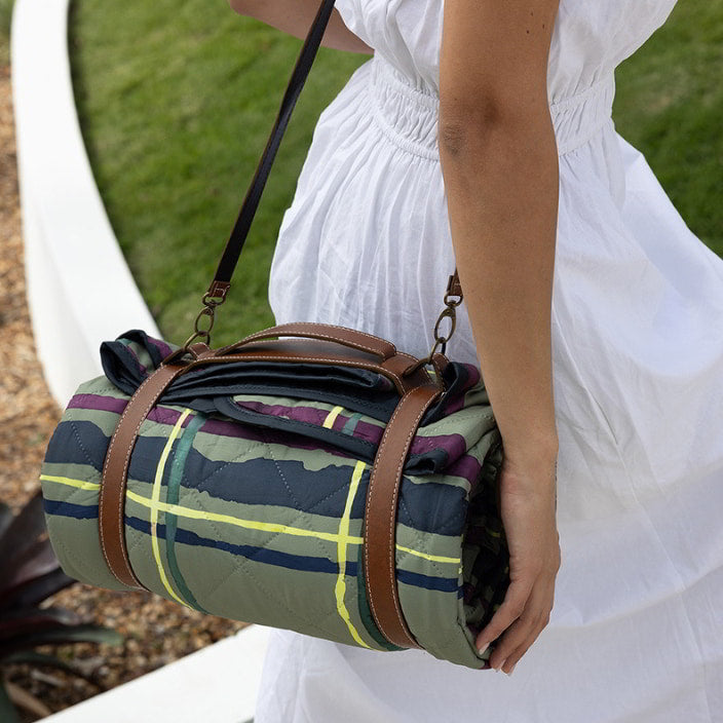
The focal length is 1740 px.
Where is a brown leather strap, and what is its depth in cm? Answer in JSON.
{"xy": [388, 516], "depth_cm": 115.6}
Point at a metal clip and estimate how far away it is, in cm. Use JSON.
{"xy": [207, 312], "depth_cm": 134.0}
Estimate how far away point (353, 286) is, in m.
1.301
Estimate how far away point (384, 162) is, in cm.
127.1
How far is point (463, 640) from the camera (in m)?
1.169
